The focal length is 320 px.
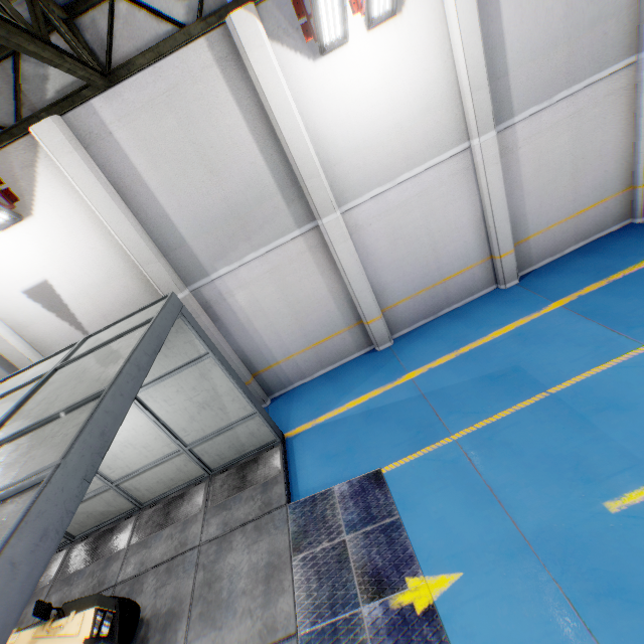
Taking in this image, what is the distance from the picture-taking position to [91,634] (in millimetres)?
4754

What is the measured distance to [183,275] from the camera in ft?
25.3

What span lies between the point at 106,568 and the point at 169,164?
8861 mm

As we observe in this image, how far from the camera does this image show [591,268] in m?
8.42

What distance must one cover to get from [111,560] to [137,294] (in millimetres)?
6045

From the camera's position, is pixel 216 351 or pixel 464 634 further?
pixel 216 351

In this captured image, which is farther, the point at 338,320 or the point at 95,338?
the point at 338,320

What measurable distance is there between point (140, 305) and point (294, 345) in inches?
158

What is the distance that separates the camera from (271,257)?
7.89 m

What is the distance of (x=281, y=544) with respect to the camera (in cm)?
585

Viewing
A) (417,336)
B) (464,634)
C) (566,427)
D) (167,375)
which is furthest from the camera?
(417,336)

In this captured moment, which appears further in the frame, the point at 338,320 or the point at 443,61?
the point at 338,320

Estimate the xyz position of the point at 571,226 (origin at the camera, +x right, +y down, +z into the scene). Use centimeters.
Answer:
(694, -265, 897)

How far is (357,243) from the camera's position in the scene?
812 cm

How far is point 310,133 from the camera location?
6.88 meters

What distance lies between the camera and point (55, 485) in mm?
2551

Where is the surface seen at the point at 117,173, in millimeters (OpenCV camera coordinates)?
(-4193, -3039, 6594)

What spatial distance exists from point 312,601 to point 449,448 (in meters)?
3.42

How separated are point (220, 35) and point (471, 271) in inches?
308

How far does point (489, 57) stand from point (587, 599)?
944cm

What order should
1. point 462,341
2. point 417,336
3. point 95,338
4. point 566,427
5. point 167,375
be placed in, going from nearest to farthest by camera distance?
point 566,427 → point 95,338 → point 167,375 → point 462,341 → point 417,336

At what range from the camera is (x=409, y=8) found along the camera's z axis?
20.5 feet

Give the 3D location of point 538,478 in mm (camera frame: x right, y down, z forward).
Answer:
(3459, 2496, 5137)
